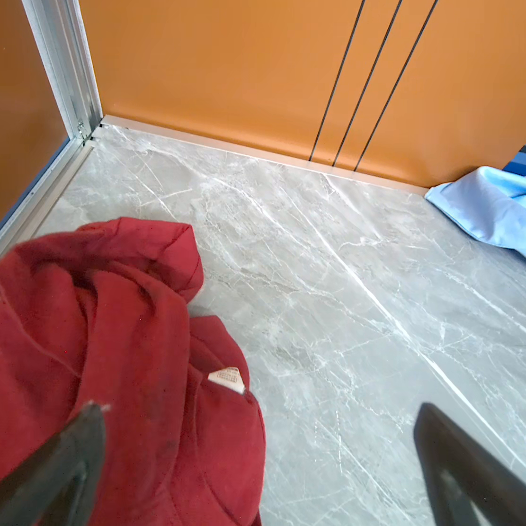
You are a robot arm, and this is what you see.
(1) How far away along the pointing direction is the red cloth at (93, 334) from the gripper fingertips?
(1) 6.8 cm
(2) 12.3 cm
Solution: (1) 6.8 cm
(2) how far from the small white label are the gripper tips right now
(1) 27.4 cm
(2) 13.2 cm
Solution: (2) 13.2 cm
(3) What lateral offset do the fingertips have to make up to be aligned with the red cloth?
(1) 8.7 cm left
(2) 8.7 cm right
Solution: (1) 8.7 cm left
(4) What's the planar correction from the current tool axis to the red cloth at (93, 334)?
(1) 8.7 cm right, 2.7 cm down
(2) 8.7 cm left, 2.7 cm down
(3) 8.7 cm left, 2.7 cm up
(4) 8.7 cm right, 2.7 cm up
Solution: (2) 8.7 cm left, 2.7 cm down
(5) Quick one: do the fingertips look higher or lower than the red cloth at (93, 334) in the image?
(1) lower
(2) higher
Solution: (1) lower
